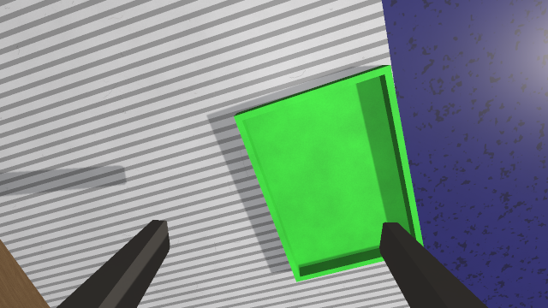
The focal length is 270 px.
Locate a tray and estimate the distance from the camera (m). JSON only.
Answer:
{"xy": [333, 170], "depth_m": 0.221}

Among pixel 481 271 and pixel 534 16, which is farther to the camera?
pixel 481 271

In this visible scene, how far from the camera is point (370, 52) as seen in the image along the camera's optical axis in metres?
0.194

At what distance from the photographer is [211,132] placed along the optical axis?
21.5cm

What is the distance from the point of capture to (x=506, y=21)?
18.6 centimetres

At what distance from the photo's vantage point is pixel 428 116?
20.8cm

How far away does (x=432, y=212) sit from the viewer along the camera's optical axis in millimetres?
235

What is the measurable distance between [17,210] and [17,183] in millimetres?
28

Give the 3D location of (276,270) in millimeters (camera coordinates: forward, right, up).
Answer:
(258, 3, -113)

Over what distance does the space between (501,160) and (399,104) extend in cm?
10.0

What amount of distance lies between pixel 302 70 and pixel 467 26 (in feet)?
0.388

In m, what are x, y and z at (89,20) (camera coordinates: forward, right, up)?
(0.191, -0.132, 0.095)

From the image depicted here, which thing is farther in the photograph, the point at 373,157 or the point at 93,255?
the point at 93,255

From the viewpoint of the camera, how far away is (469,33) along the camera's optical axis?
0.189 m

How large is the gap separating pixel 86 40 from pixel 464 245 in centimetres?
35.7

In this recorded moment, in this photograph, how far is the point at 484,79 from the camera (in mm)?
198

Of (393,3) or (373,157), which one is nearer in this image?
(393,3)

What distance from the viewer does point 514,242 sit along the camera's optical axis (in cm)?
24.3
